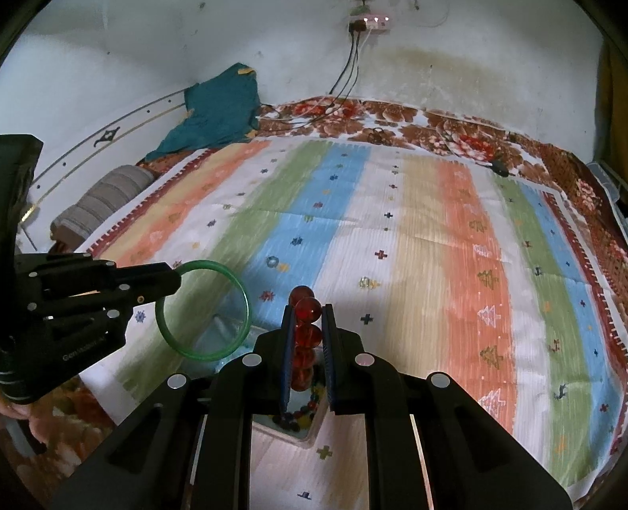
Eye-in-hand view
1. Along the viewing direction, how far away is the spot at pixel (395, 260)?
36.4 cm
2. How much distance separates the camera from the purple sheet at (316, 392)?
No purple sheet in view
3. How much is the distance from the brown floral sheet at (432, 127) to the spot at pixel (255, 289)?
82.0 cm
